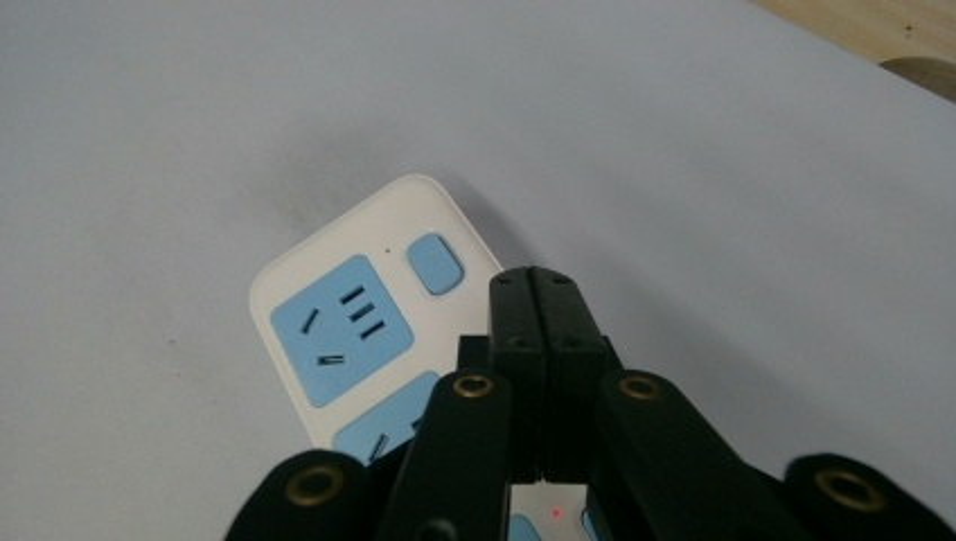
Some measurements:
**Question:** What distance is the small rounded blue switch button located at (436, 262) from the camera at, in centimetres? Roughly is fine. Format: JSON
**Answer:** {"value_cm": 14}

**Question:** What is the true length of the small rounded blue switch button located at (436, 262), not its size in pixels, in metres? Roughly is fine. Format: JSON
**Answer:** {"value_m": 0.02}

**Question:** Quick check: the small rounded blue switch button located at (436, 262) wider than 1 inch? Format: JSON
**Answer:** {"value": false}

